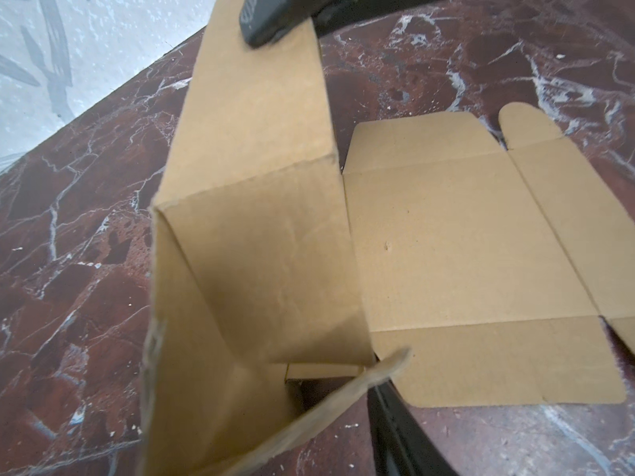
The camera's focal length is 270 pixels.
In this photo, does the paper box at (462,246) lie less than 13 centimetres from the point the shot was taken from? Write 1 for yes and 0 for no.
0
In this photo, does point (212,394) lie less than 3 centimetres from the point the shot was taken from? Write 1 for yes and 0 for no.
0
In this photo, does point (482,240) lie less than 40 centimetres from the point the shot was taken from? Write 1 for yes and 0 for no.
1
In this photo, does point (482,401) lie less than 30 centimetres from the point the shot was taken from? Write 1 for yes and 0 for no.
1
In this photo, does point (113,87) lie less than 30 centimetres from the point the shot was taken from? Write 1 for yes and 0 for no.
0
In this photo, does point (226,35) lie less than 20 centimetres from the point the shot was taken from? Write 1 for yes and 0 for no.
1
